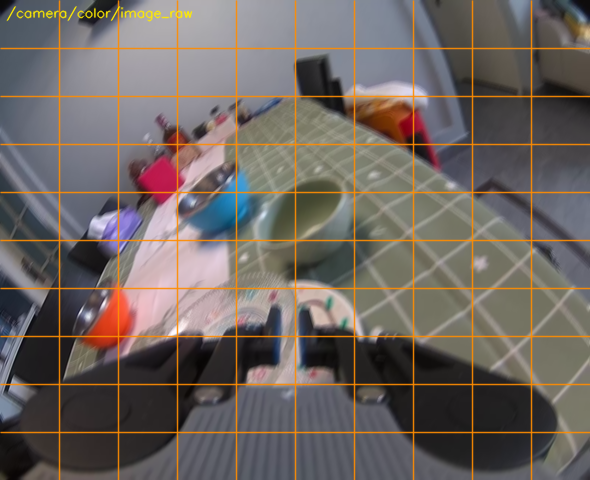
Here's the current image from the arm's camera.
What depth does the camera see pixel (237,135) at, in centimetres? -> 96.4
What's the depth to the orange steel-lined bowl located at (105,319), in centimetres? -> 34.6
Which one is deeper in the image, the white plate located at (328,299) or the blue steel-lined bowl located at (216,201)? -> blue steel-lined bowl
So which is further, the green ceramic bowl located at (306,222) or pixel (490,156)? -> pixel (490,156)
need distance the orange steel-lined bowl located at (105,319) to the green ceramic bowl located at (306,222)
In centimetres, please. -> 33.4
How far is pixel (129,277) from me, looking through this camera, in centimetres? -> 56.3
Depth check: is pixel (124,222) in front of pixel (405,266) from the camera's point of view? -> No.
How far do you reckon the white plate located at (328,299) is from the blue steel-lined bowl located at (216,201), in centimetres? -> 24.3
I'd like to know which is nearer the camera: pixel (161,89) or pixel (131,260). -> pixel (131,260)
